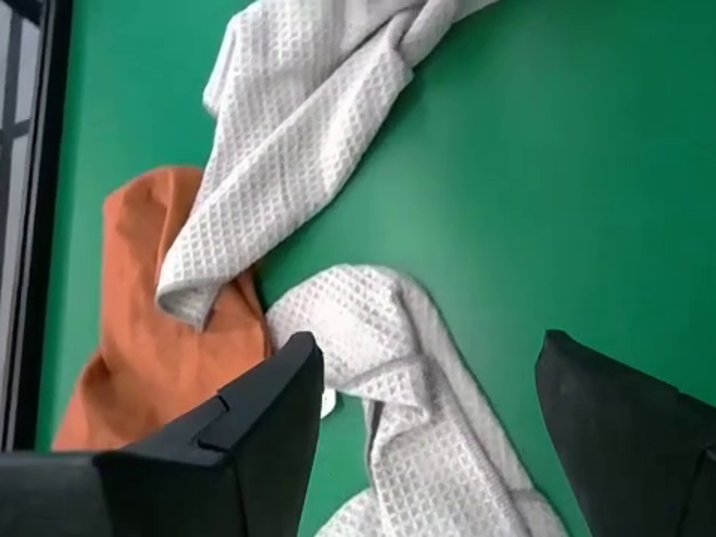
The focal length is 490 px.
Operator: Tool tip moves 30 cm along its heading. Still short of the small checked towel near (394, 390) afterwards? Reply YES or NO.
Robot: NO.
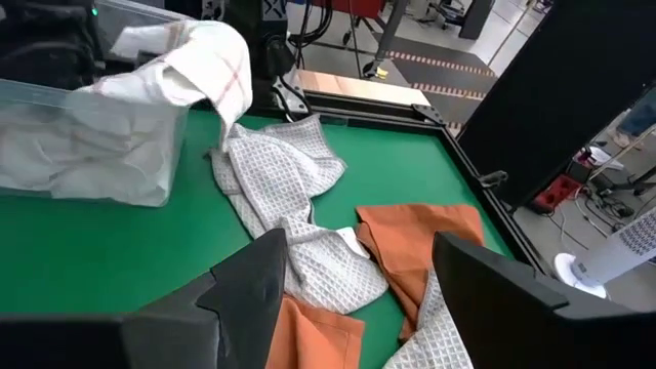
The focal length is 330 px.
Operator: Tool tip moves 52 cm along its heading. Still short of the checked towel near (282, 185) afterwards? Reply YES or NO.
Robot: NO.
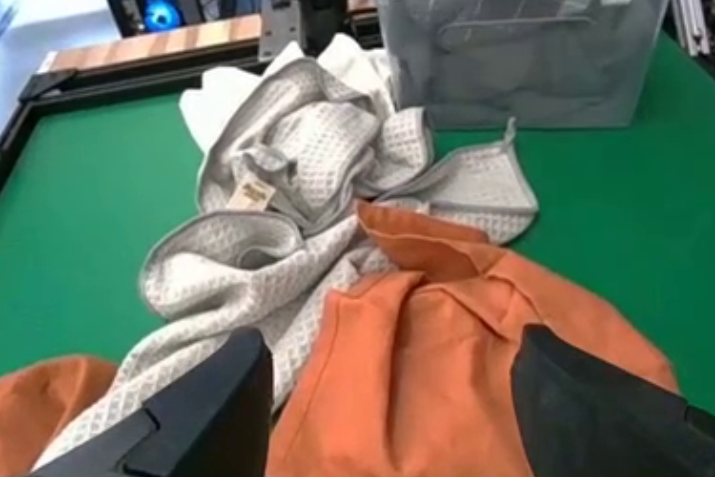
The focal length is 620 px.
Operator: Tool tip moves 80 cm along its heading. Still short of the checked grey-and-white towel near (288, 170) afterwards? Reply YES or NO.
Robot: NO.
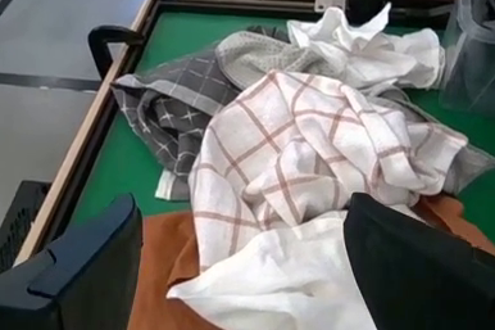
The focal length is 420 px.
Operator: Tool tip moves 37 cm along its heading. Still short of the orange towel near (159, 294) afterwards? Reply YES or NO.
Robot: NO.
